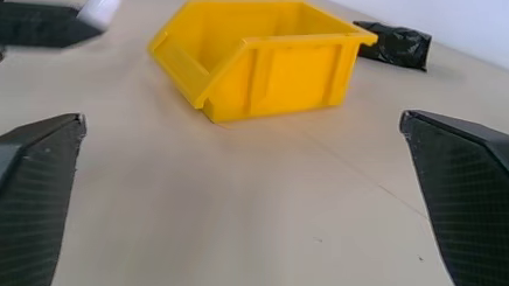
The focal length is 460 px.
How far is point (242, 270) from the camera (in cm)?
25.6
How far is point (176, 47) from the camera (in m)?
0.44
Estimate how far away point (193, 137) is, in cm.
37.7
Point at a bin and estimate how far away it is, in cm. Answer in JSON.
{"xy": [258, 57], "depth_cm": 38.5}
